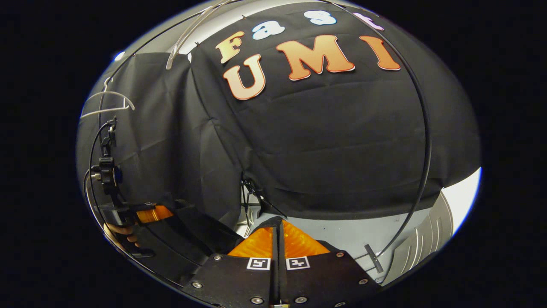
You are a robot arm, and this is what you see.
Determine the distance from the point at <361, 67> to the pale floor at <342, 233>. (Unit: inches)
=> 52.0in
Is the point at <389, 189> set back farther from the camera than the pale floor at <342, 233>? Answer yes or no.
=> no
Depth reading at the point at <343, 134> in inches?
=> 26.3in
From this vantage point, how far off is the point at <361, 67> in inches?
=> 17.4in
Straight-line distance, the point at <224, 121> to the point at <389, 189> in inches?
=> 52.2in
How far is the point at <280, 88> from me, looking through this camera in inches?
=> 27.1in
